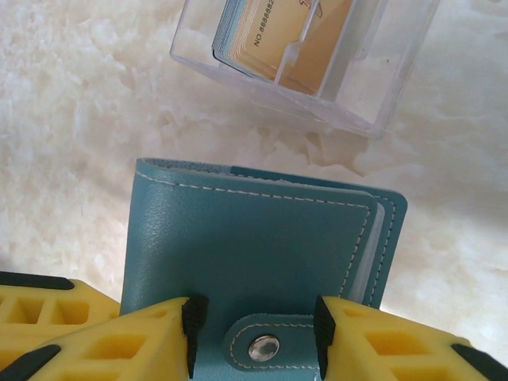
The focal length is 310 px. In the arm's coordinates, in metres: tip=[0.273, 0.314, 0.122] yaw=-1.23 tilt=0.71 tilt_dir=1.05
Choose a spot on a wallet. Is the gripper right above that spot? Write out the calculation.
Wallet: at (254, 246)
Where the gripper would land: (256, 311)
Gap right in the picture ≈ 0.003 m
Gap up in the picture ≈ 0.019 m
Picture right, in the arm's axes = (cos(yaw), sin(yaw)) = (cos(-1.23), sin(-1.23)) = (0.334, -0.942)
Picture up, in the arm's axes = (-sin(yaw), cos(yaw)) = (0.942, 0.334)
Move = gap right · picture right + gap up · picture up = 0.003 · (0.334, -0.942) + 0.019 · (0.942, 0.334) = (0.019, 0.004) m
Target = tip + move = (0.273, 0.314) + (0.019, 0.004) = (0.292, 0.318) m
Length of the move = √(0.019² + 0.004²) = 0.019 m
Lined up (within 0.02 m)? 0.019 < 0.02, so yes
